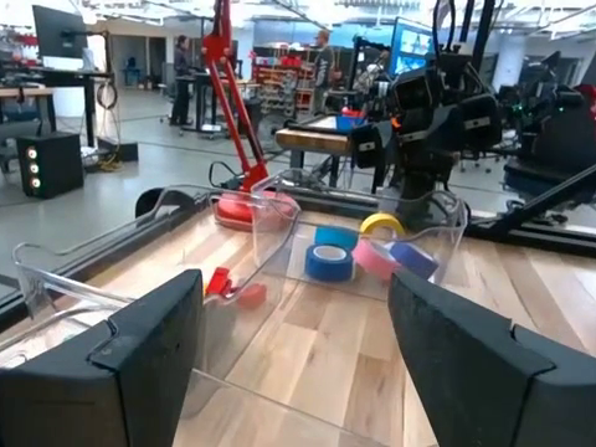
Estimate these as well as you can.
- closer one (pixel (334, 359), pixel (153, 25)): pixel (334, 359)
- sensor-to-pixel (90, 65) distance: 3.48 metres
- distant one of pixel (534, 29), pixel (390, 134): pixel (534, 29)
- pixel (345, 25) depth value: 3.81 metres
- pixel (391, 355) distance from lens: 0.37 metres
